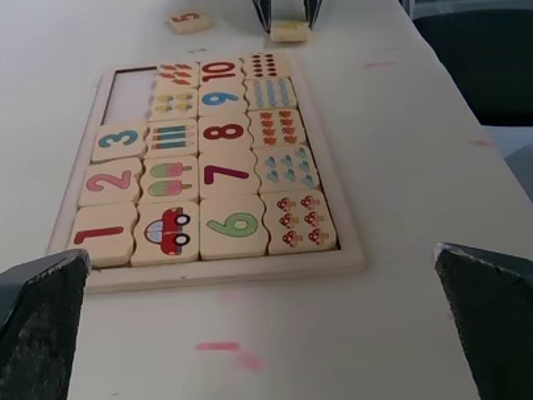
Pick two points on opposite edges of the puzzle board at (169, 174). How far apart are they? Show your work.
Physical size ≈ 13.2 cm
Edges: (69, 184), (332, 160)
Size in the image = √((332 - 69)² + (184 - 160)²) = 264 px
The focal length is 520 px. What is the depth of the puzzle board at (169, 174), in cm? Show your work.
Distance = focal length · physical size / size in the image = 520 · 13.2 / 264 = 26.0 cm
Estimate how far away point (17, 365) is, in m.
0.068
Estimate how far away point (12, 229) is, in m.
0.242
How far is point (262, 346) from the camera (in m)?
0.183
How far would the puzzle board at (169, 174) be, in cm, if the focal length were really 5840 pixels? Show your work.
Distance = focal length · physical size / size in the image = 5840 · 13.2 / 264 = 292.0 cm
